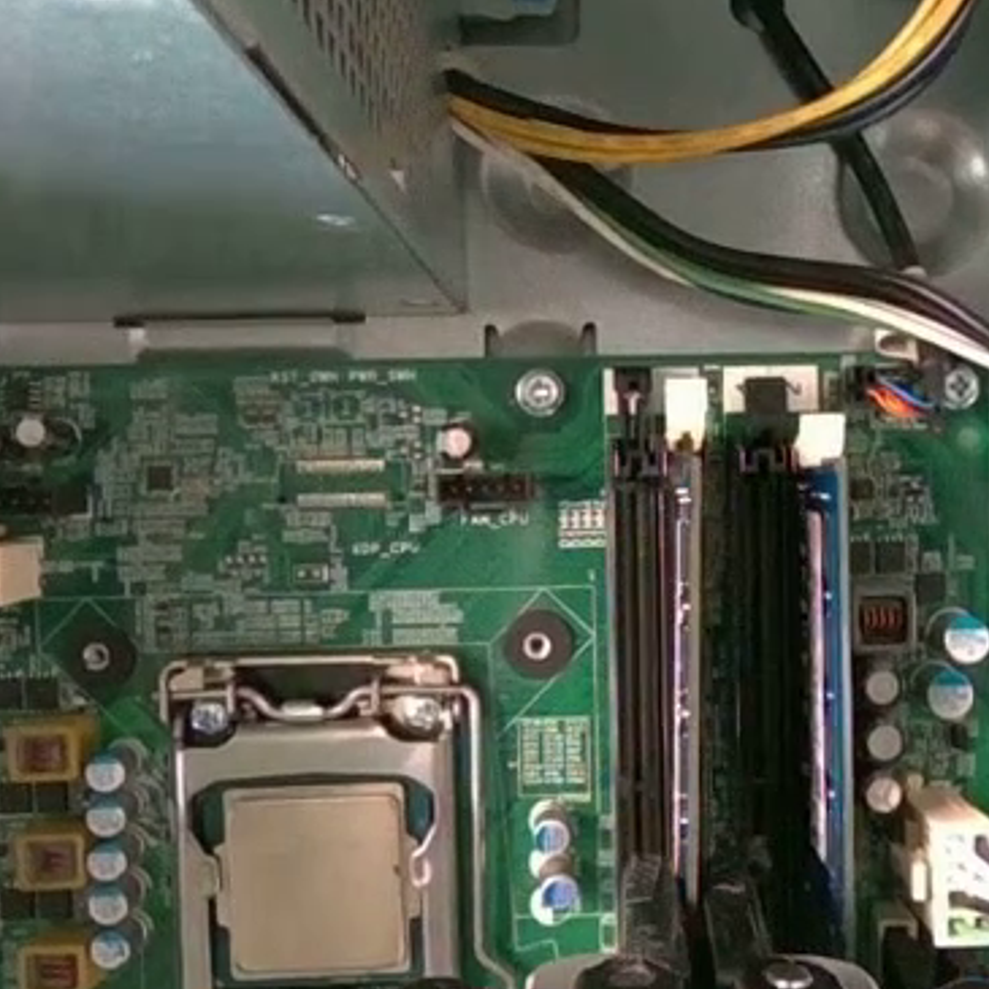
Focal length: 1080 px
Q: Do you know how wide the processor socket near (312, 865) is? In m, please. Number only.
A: 0.032
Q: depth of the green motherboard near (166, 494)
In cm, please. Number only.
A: 18.2
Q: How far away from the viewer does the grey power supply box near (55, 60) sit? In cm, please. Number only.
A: 6.9
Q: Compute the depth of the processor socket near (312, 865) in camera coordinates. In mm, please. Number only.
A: 179
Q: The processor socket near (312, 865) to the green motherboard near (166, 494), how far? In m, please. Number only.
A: 0.067
